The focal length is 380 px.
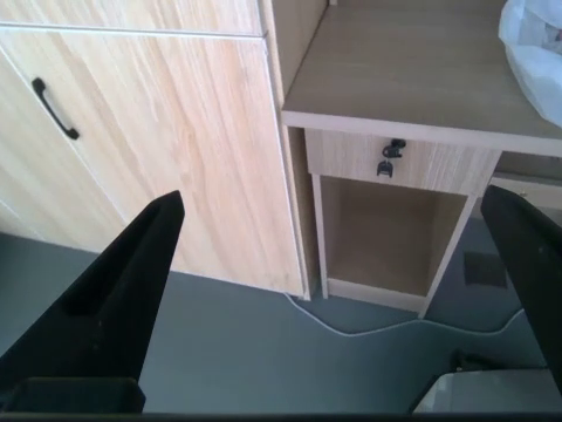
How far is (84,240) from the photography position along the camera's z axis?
3.604 ft

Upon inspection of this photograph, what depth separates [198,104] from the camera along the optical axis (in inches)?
22.50

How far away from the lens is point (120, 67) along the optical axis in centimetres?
55.6

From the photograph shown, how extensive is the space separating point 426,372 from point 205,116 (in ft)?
2.625

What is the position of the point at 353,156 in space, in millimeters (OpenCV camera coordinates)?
(111, -82, 585)

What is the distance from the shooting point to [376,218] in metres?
1.072

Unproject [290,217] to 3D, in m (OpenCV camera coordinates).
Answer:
(0.021, 0.013, 0.736)

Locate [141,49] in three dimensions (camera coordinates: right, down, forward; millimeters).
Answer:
(-186, -215, 523)

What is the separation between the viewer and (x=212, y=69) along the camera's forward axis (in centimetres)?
51.7

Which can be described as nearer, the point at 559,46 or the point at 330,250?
the point at 559,46

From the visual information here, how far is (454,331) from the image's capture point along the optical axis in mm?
984

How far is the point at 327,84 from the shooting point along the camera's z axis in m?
0.567

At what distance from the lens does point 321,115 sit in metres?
0.527

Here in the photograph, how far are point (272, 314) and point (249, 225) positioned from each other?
1.252 feet

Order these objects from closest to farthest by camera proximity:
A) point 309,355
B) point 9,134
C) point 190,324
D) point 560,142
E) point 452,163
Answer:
1. point 560,142
2. point 452,163
3. point 9,134
4. point 309,355
5. point 190,324

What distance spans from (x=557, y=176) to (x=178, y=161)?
1.967 feet

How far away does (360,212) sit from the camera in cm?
109.0

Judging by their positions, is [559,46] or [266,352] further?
[266,352]

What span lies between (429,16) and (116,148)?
0.600m

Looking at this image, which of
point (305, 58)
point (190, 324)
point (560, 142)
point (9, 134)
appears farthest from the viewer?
point (190, 324)

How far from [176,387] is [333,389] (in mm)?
397

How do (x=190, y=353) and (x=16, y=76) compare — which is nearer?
(x=16, y=76)

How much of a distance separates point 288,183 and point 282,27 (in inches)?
10.08
